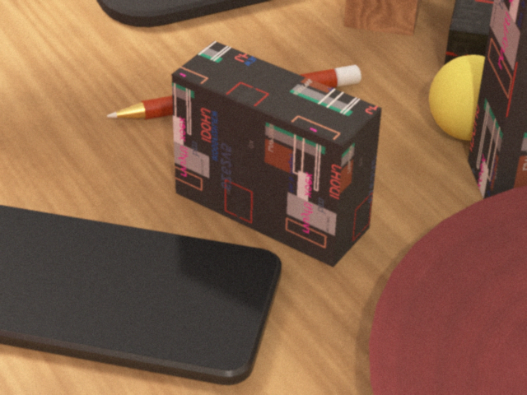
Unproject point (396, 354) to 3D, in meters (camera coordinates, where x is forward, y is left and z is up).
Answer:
(0.454, -0.049, -0.058)

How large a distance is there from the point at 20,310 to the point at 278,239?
114 millimetres

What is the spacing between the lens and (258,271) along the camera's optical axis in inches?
19.82

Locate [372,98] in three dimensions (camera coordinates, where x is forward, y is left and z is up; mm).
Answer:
(609, -54, 49)

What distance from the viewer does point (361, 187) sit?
0.508 meters

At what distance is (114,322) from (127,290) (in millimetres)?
18

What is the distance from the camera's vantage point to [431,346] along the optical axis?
46.6 centimetres

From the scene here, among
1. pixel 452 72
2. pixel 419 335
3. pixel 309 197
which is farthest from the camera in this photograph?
pixel 452 72

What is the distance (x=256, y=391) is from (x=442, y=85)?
0.180 m

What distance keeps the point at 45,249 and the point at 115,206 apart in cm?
4.6

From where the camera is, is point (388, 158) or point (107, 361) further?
point (388, 158)

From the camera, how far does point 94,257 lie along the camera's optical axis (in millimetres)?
507

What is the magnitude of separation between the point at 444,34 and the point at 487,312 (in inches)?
8.31

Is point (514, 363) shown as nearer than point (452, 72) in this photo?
Yes

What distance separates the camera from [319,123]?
19.02 inches

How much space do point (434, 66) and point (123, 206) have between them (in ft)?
0.613

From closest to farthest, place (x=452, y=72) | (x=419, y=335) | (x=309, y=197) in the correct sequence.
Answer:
1. (x=419, y=335)
2. (x=309, y=197)
3. (x=452, y=72)

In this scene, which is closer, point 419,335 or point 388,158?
point 419,335

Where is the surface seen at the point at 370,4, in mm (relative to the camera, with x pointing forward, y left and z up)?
(645, -56, 101)

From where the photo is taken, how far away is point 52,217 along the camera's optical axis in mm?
526

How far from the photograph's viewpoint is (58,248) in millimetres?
511

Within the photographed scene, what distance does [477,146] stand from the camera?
1.821 ft

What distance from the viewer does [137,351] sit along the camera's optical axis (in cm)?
46.9
